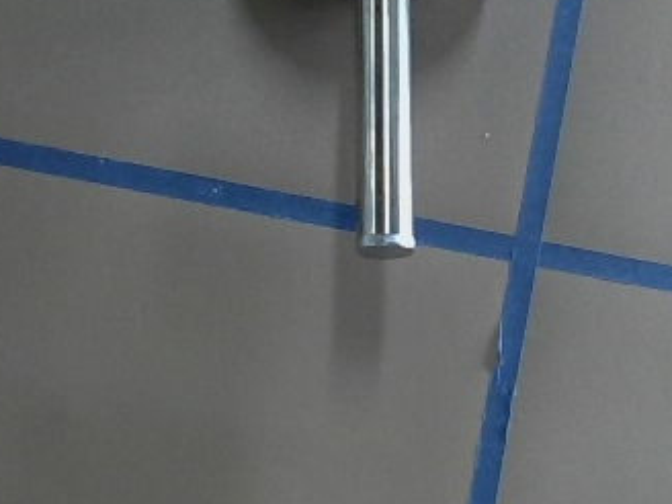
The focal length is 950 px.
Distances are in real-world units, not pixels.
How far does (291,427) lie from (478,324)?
0.258ft

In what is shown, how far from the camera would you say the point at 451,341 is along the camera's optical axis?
1.147 ft

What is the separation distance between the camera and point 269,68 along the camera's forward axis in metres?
0.36

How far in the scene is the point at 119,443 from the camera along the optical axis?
0.34 meters

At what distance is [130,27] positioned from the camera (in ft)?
1.18

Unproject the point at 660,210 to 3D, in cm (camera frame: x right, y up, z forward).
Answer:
(12.4, 1.6, 35.9)

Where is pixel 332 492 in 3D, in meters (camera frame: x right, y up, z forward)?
(-0.001, -0.088, 0.341)

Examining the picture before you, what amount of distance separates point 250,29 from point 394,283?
0.11 metres

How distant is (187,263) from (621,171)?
0.17 meters

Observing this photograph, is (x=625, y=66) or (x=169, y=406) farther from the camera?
(x=625, y=66)

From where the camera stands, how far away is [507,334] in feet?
1.15

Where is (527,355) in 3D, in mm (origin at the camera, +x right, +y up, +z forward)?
(71, -39, 350)

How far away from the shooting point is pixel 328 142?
0.36 m

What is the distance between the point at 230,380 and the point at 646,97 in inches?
7.53

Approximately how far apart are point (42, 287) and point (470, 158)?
165mm

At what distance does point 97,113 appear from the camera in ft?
1.17

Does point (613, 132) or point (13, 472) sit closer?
point (13, 472)

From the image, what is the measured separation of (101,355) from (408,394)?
11.3 cm

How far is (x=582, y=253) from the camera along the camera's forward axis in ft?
1.17

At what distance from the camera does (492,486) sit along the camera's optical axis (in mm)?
343

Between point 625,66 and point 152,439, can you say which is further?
point 625,66
